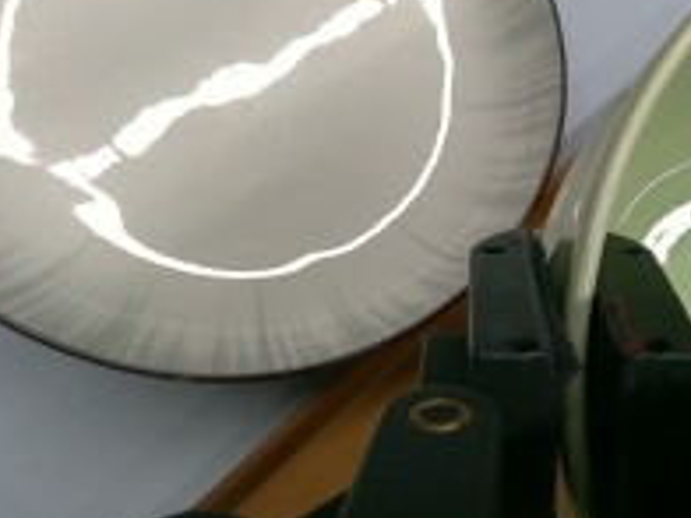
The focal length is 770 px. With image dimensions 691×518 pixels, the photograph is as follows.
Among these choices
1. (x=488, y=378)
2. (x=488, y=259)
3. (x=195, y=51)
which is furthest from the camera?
(x=195, y=51)

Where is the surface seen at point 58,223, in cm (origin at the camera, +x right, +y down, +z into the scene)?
(-7.1, -0.9, 20.8)

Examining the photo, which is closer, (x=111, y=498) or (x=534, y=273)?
(x=534, y=273)

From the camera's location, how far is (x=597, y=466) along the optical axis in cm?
8.2

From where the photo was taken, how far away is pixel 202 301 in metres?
0.206

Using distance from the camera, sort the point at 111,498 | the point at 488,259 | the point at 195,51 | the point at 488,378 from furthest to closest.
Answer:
the point at 195,51
the point at 111,498
the point at 488,259
the point at 488,378

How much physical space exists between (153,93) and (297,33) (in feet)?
0.148

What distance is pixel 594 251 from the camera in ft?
0.280

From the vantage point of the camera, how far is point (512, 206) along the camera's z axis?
20.6 cm

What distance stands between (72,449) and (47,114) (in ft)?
0.285

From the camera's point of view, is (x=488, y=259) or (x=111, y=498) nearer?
(x=488, y=259)

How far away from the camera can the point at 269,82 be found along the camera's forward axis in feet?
0.751

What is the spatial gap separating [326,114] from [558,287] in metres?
0.148

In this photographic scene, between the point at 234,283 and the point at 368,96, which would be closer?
the point at 234,283

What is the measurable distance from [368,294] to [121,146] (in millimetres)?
77

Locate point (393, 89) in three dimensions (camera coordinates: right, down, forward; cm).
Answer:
(1.5, -5.1, 23.2)

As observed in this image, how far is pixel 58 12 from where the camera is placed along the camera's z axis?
0.736 ft

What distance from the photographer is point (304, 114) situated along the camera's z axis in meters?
0.228

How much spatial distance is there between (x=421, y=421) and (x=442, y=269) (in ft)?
0.451

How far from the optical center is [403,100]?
23.1 cm

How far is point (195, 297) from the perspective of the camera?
8.13 inches

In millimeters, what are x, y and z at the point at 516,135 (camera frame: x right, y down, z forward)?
(50, -36, 217)

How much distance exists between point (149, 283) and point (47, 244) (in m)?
0.026
